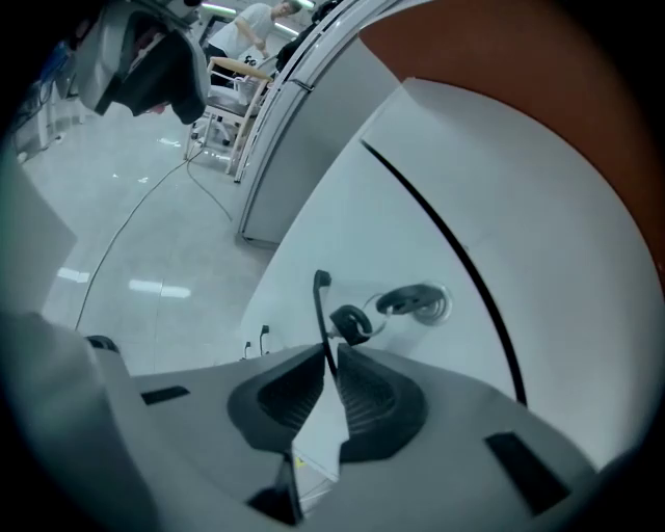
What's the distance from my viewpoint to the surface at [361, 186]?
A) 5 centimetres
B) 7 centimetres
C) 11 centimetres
C
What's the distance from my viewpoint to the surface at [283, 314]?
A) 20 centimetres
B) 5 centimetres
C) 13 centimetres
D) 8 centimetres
A
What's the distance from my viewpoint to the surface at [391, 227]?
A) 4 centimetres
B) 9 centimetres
B
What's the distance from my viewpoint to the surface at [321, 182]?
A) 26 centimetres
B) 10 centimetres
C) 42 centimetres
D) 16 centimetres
D
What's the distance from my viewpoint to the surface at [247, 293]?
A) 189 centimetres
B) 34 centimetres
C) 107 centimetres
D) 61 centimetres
D
